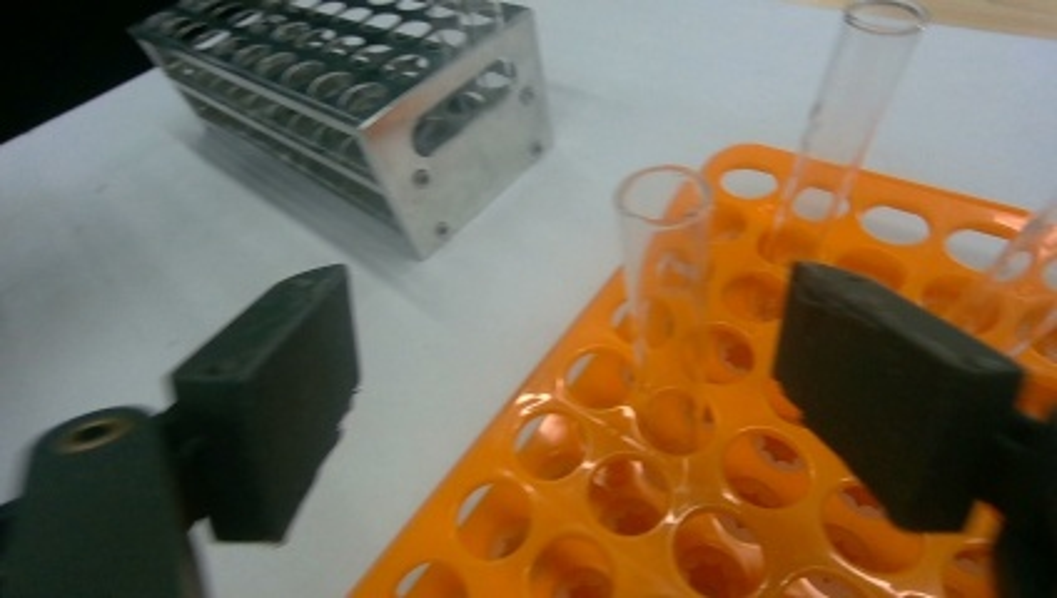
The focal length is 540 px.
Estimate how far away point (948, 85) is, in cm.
26.6
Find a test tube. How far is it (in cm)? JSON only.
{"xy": [883, 28], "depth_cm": 10.8}
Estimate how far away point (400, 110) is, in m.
0.211
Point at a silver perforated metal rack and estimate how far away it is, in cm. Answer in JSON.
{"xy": [382, 90], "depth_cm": 21.5}
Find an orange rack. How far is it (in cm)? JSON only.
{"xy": [621, 492], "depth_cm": 12.6}
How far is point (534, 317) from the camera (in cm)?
22.3
